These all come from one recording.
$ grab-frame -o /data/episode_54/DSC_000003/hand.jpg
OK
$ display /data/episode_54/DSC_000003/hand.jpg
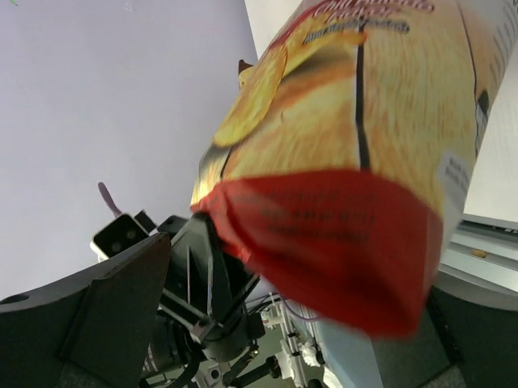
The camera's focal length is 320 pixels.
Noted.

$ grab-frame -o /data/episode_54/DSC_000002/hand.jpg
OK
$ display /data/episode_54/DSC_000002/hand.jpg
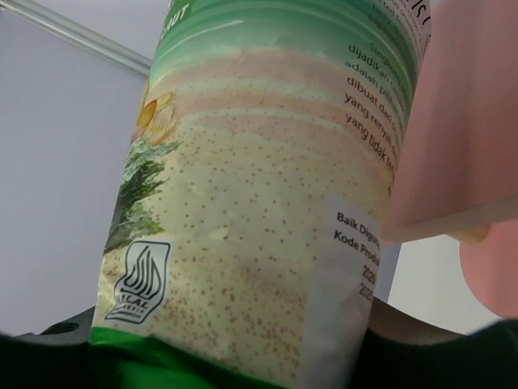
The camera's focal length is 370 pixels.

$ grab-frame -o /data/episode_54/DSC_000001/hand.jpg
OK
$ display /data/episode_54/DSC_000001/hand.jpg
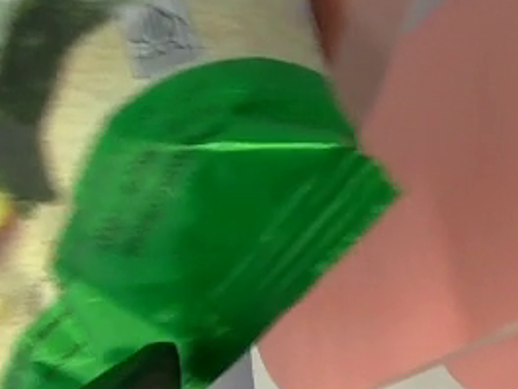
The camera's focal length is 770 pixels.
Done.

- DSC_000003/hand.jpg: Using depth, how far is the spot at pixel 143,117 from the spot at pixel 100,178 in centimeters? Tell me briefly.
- About 18.7 cm, straight-line.
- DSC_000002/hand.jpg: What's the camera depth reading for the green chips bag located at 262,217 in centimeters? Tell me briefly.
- Around 8.0 cm.
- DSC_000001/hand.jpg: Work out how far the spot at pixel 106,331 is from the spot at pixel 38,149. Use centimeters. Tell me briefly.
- 3.9 cm or so.
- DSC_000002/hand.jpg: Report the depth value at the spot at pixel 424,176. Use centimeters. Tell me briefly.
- About 19.7 cm.
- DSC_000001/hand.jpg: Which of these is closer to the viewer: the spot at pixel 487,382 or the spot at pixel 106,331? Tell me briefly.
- Closer: the spot at pixel 106,331
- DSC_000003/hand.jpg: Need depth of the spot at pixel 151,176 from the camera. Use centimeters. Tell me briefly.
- Somewhere near 82.0 cm.
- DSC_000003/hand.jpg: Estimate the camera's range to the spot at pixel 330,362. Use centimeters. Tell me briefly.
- Roughly 90.0 cm.
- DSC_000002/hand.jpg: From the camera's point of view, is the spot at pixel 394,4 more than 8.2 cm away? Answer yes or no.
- Yes.
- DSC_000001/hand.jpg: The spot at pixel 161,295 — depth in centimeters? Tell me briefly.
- 14.8 cm or so.
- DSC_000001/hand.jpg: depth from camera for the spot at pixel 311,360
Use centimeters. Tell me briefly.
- 47.9 cm, roughly.
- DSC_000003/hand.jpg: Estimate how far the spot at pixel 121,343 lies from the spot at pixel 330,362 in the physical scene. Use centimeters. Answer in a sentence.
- I get 93.8 cm.
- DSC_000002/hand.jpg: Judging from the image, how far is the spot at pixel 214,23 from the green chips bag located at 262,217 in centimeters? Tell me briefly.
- About 5.2 cm apart.
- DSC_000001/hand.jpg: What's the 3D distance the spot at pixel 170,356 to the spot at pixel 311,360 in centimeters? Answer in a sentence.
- The distance is about 34.4 cm.
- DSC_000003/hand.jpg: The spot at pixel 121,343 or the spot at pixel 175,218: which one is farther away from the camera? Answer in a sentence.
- I think the spot at pixel 175,218.
